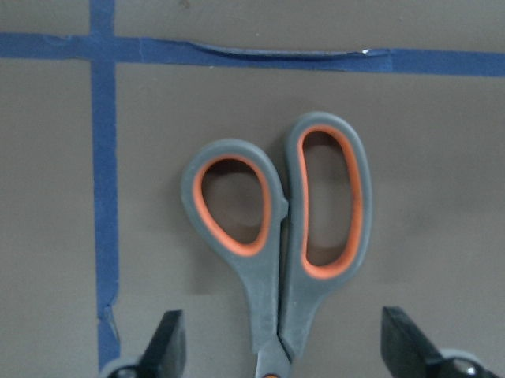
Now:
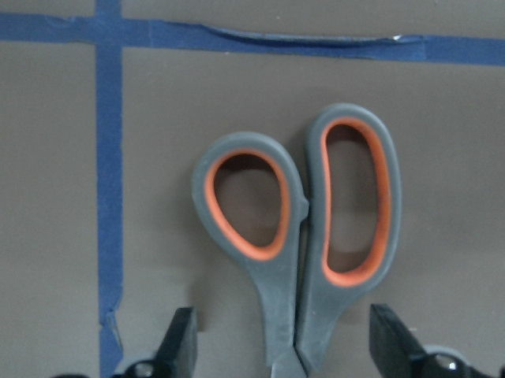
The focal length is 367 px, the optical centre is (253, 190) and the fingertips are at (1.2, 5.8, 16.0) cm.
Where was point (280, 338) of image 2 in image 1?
[265, 327]
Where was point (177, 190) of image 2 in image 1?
[167, 193]
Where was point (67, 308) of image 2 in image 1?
[67, 304]
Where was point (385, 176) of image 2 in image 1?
[357, 178]
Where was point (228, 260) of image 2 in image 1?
[215, 256]
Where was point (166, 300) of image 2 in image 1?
[160, 294]
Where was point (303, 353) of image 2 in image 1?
[286, 341]
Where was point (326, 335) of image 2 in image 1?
[306, 324]
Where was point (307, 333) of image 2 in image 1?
[289, 322]
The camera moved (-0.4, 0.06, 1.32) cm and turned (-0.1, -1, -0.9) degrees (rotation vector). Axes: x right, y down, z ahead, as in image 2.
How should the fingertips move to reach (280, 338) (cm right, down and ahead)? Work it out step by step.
Same point in image 1: (265, 327)
Lens distortion: small
With the camera's turn undone = (265, 327) rotated by (0.1, 1, 0.9) degrees = (269, 327)
Parallax in x = 269 - 280 = -11 px
Pixels from centre = 269 - 253 = 16 px
Depth = (focal length * move right - pixels from centre * move ahead) / parallax = (367 * (-0.4) - 16 * 1.32) / (-11) = (-146.8 - 21.12) / (-11) = -167.92 / (-11) = 15.3 cm
Right of the camera = (x - centre x) * depth / focal length = (280 - 253) * 15.3 / 367 = 1.1 cm
Down from the camera = (y - centre y) * depth / focal length = (338 - 190) * 15.3 / 367 = 6.2 cm
Offset = (right, down, depth) - fingertips = (1.1, 6.2, 15.3) - (1.2, 5.8, 16.0) = (-0.1, 0.4, -0.7) cm
Between the fingers? yes
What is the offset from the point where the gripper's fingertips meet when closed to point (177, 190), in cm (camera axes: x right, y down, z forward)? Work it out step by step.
Same point in image 1: (167, 193)
Lens distortion: small
With the camera's turn undone = (167, 193) rotated by (0.1, 1, 0.9) degrees = (174, 191)
Parallax in x = 174 - 177 = -3 px, too small to triangulate
Depth ~ 14.3 cm
Right of the camera = (x - centre x) * depth / focal length = (177 - 253) * 14.3 / 367 = -3.0 cm
Down from the camera = (y - centre y) * depth / focal length = (190 - 190) * 14.3 / 367 = 0.0 cm
Offset = (right, down, depth) - fingertips = (-3.0, 0.0, 14.3) - (1.2, 5.8, 16.0) = (-4.2, -5.8, -1.7) cm
Between the fingers? no
